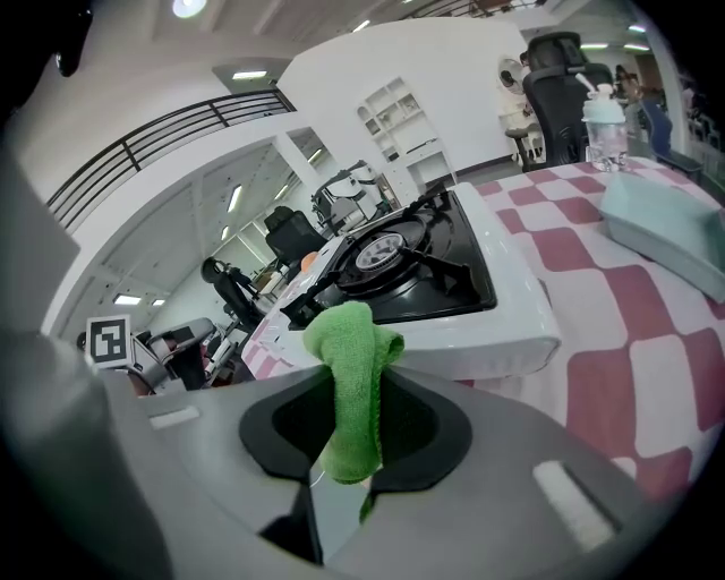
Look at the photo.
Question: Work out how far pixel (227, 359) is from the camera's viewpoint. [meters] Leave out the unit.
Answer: 0.908

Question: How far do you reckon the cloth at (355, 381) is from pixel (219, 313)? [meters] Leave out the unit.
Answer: 6.738

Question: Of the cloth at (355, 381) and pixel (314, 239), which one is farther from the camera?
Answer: pixel (314, 239)

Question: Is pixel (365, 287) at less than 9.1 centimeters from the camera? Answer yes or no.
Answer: no

